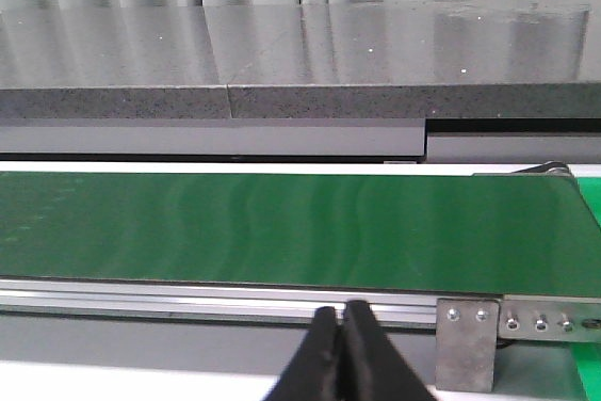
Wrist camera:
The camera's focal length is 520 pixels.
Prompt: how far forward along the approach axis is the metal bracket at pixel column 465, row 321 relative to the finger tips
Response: 143 mm in the pointing direction.

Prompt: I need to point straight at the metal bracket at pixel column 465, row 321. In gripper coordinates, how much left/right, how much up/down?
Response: Go 67 mm to the right and 90 mm down.

